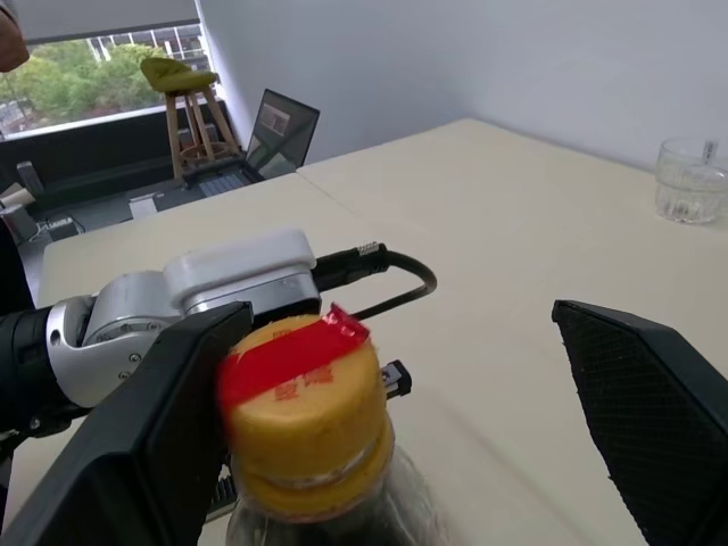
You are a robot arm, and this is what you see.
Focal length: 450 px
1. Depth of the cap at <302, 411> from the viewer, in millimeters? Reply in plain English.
The range from the camera to the cap at <302, 411> is 71 millimeters.
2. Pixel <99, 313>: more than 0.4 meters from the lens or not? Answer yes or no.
No.
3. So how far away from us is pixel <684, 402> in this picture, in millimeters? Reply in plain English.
Pixel <684, 402> sits 63 millimeters from the camera.
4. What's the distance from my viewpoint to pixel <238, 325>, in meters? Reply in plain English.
Pixel <238, 325> is at a depth of 0.092 meters.
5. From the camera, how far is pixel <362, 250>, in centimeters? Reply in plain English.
The range from the camera to pixel <362, 250> is 20.5 centimeters.
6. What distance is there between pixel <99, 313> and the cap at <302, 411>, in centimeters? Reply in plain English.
The distance from pixel <99, 313> to the cap at <302, 411> is 17.3 centimeters.
